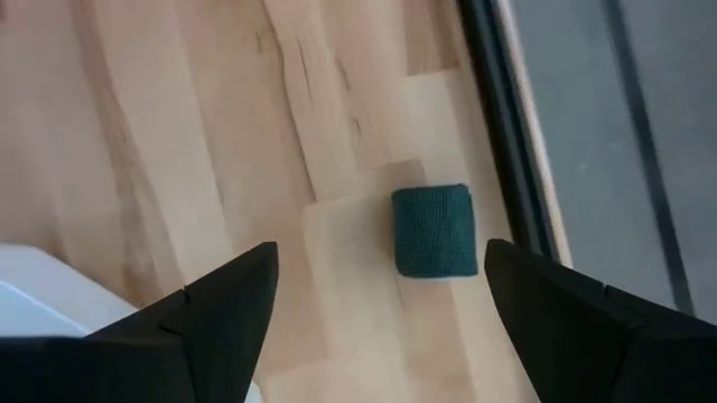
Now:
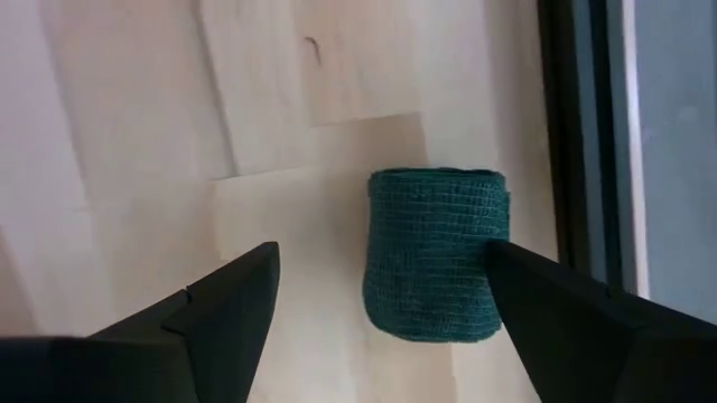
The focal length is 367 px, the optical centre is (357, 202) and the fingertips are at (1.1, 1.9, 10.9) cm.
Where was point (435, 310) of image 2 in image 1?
[433, 257]
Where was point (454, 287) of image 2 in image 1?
[442, 242]
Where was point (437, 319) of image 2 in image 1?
[435, 262]
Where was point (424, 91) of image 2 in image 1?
[421, 145]
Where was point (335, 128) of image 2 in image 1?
[373, 170]
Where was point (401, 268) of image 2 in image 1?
[412, 237]
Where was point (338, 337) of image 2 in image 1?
[382, 293]
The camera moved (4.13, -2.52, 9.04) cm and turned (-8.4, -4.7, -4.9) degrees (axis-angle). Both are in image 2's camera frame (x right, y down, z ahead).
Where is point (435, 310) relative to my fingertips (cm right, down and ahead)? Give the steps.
In image 1: (433, 257)
Lens distortion: small
Corrected for the turn = (433, 257) rotated by (8.4, 4.7, 4.9) degrees = (461, 211)
Shift in y = 211 − 310 = -99 px
Pixels from centre = 211 − 202 = 9 px
Depth = (focal length × move down − pixels from centre × move ahead) ÷ shift = (367 × (-2.52) − 9 × 9.04) ÷ (-99) = (-924.84 − 81.36) ÷ (-99) = -1006.2 ÷ (-99) = 10.2 cm
Right of the camera = (x − centre x) × depth ÷ focal length = (435 − 357) × 10.2 ÷ 367 = 2.2 cm
Down from the camera = (y − centre y) × depth ÷ focal length = (310 − 202) × 10.2 ÷ 367 = 3.0 cm
From the fingertips = (right, down, depth) − fingertips = (2.2, 3.0, 10.2) − (1.1, 1.9, 10.9) = (1.1, 1.1, -0.7) cm
Would closing now pinch that exact spot? yes
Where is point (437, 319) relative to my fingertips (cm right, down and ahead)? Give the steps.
In image 1: (435, 262)
Lens distortion: small
Corrected for the turn = (435, 262) rotated by (8.4, 4.7, 4.9) degrees = (463, 216)
Shift in y = 216 − 319 = -103 px
Pixels from centre = 216 − 202 = 14 px
Depth = (focal length × move down − pixels from centre × move ahead) ÷ shift = (367 × (-2.52) − 14 × 9.04) ÷ (-103) = (-924.84 − 126.56) ÷ (-103) = -1051.4 ÷ (-103) = 10.2 cm
Right of the camera = (x − centre x) × depth ÷ focal length = (437 − 357) × 10.2 ÷ 367 = 2.2 cm
Down from the camera = (y − centre y) × depth ÷ focal length = (319 − 202) × 10.2 ÷ 367 = 3.3 cm
From the fingertips = (right, down, depth) − fingertips = (2.2, 3.3, 10.2) − (1.1, 1.9, 10.9) = (1.1, 1.4, -0.7) cm
Would closing now pinch that exact spot? maybe
